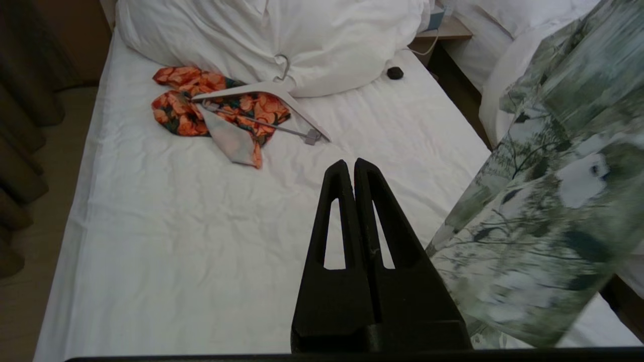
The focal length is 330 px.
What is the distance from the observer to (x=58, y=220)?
1.344m

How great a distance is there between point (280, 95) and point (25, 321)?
1.145 m

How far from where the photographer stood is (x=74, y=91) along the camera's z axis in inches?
73.04

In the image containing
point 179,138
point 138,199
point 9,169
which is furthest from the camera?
point 9,169

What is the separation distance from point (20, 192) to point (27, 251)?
25.7 cm

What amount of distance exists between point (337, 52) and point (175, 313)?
33.43 inches

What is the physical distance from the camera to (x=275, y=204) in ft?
2.697

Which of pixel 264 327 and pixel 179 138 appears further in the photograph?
pixel 179 138

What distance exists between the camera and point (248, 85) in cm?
100.5

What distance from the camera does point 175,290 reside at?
0.662 meters

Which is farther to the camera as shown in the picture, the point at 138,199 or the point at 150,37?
the point at 150,37

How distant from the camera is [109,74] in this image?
3.500 ft

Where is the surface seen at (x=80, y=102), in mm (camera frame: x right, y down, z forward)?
(-1355, -479, 1807)

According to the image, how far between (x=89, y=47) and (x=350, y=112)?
157.9 cm

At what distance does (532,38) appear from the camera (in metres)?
1.348

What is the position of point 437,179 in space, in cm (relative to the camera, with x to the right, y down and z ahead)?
(33.4, -2.1, 92.4)

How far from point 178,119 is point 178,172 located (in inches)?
6.53

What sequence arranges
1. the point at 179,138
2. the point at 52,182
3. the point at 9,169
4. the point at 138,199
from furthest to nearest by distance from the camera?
1. the point at 52,182
2. the point at 9,169
3. the point at 179,138
4. the point at 138,199

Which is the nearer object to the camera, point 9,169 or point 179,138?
point 179,138

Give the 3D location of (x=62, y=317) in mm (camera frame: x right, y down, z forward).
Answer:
(-496, 249, 616)

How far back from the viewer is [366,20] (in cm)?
103.1

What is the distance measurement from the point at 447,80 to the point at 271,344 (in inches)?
75.23

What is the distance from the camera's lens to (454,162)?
0.968 metres
